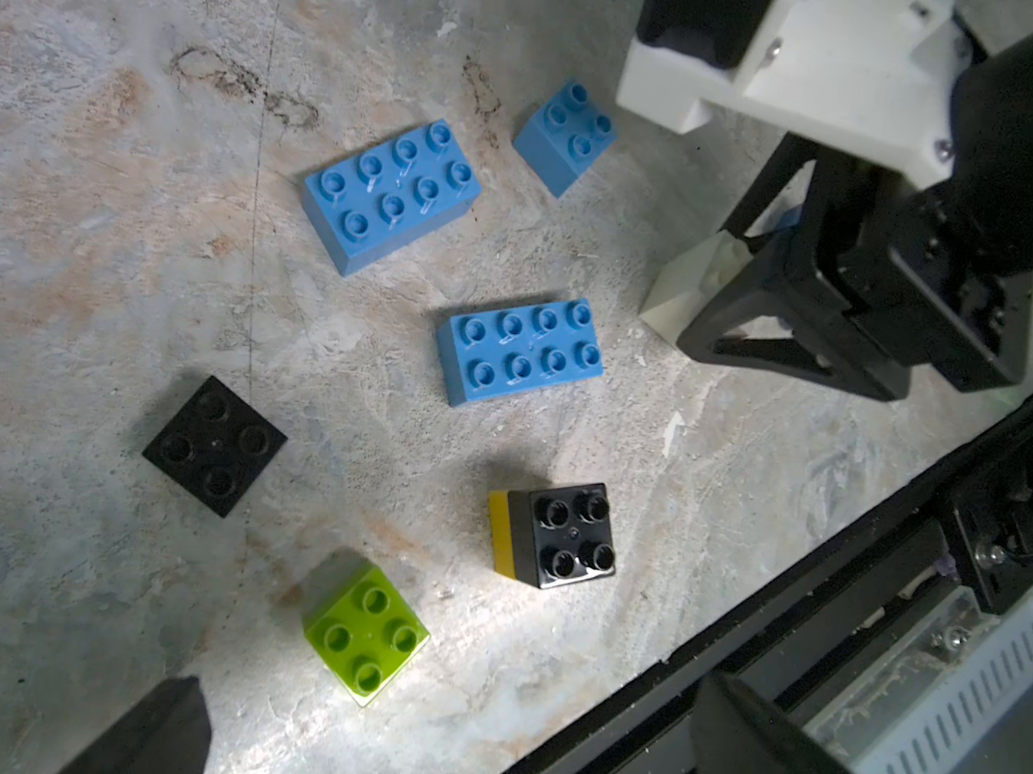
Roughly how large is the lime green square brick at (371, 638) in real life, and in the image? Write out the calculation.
True size ≈ 3.2 cm
Endpoints: (334, 597), (400, 669)
Size in the image = √((400 − 334)² + (669 − 597)²) = 98 px
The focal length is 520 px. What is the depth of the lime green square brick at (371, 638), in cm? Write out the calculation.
Depth = focal length × true size / size in the image = 520 × 3.2 / 98 = 17.0 cm
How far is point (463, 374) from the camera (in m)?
0.198
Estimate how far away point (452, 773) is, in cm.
19.7
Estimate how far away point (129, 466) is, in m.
0.176
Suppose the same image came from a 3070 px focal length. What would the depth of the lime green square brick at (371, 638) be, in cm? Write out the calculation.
Depth = focal length × true size / size in the image = 3070 × 3.2 / 98 = 100.2 cm
